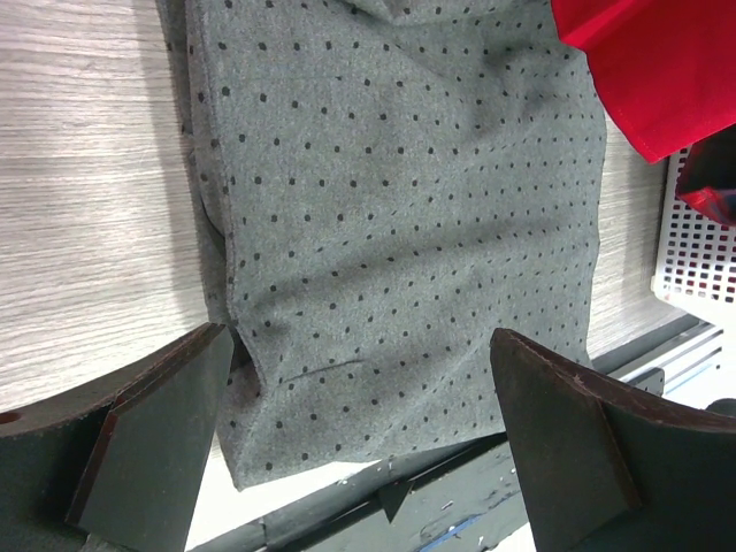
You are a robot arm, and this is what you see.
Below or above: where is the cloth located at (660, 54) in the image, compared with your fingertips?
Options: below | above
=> above
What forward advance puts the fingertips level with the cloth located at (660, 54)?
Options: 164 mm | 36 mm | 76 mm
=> 164 mm
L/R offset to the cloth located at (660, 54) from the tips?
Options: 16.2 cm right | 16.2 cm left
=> 16.2 cm right
